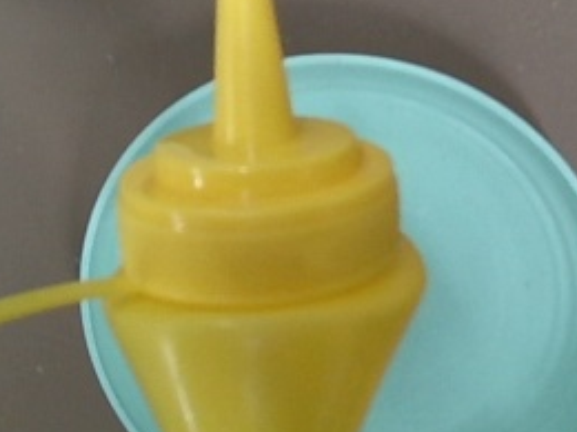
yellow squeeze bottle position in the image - (262, 295)
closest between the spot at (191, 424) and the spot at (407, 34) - the spot at (191, 424)
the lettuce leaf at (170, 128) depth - no lettuce leaf in this image
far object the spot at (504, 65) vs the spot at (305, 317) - the spot at (504, 65)
